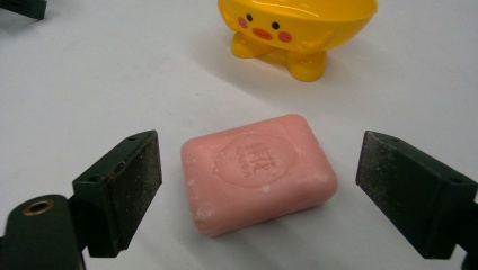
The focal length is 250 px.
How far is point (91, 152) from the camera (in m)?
0.173
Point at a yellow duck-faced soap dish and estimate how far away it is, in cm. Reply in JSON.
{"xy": [301, 26], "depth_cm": 15.8}
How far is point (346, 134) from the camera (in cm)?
16.9
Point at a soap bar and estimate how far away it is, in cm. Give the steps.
Location: (259, 174)
Edge pixels: (187, 192), (323, 151)
Apparent size = √((323 - 187)² + (192 - 151)²) = 142 px
Physical size ≈ 7.5 cm
Distance from the camera = focal length · physical size / apparent size = 250 · 7.5 / 142 = 13.2 cm
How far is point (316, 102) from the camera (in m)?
0.187
